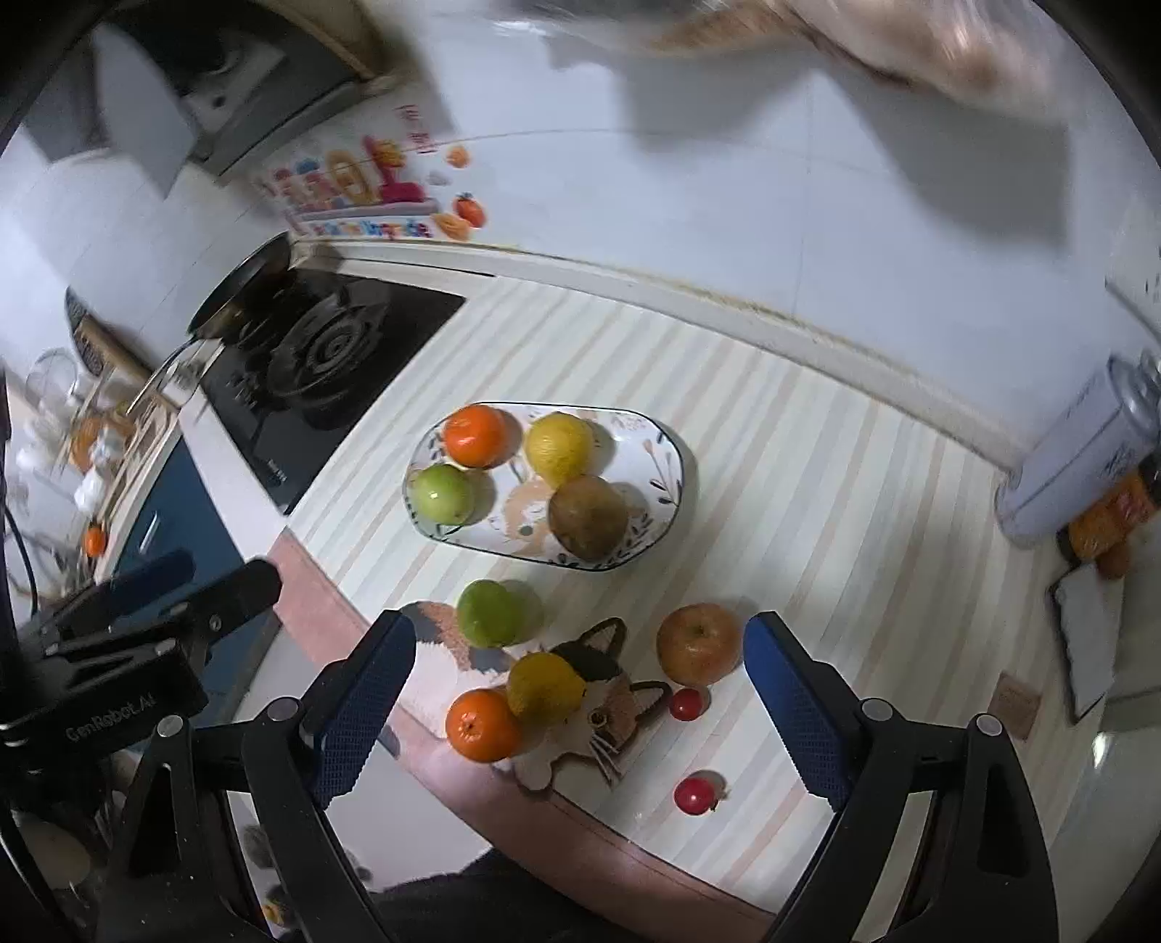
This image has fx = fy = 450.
> After swapping the orange at (x=483, y=724) with the red-yellow apple at (x=699, y=643), is the orange at (x=483, y=724) on the left or right side of the red-yellow apple at (x=699, y=643), as seen by the camera?
Options: right | left
right
> Suppose this picture is shown in a mirrored, selfie-style preview. Does the orange at (x=483, y=724) appear on the right or left side of the red-yellow apple at (x=699, y=643)?
Options: right | left
right
